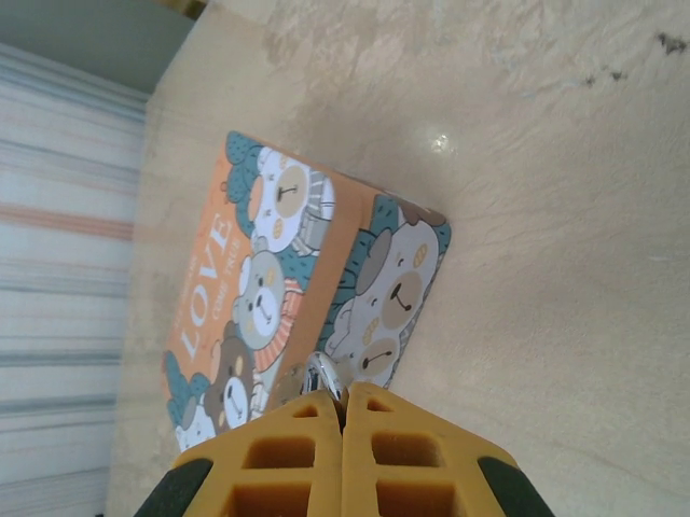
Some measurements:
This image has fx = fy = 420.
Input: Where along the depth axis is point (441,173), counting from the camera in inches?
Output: 8.2 inches
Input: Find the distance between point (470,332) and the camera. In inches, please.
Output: 7.2 inches
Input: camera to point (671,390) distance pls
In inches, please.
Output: 5.0 inches
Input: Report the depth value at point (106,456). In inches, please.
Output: 27.3 inches
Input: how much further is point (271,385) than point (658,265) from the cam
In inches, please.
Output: 1.3 inches
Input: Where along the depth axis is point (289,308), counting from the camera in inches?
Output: 6.4 inches
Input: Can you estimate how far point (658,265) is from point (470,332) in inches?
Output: 2.9 inches
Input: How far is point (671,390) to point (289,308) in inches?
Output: 5.0 inches
